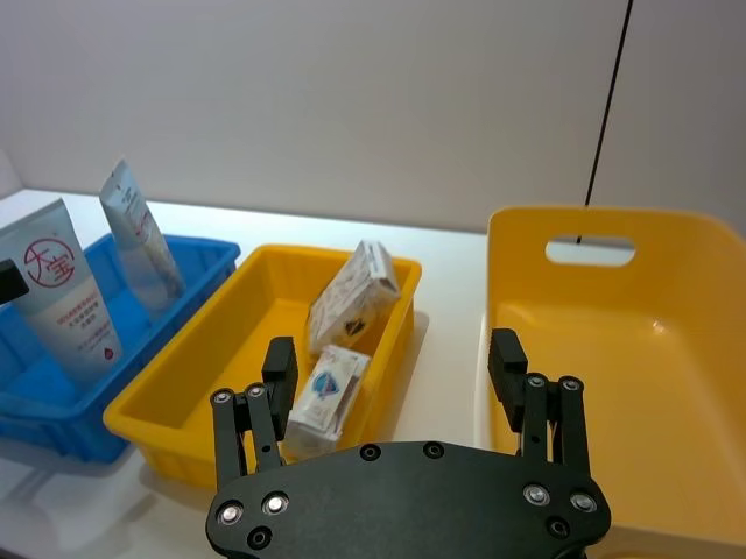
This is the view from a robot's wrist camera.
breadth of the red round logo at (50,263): 3.2 cm.
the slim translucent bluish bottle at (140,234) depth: 41.5 cm.
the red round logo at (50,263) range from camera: 33.7 cm.
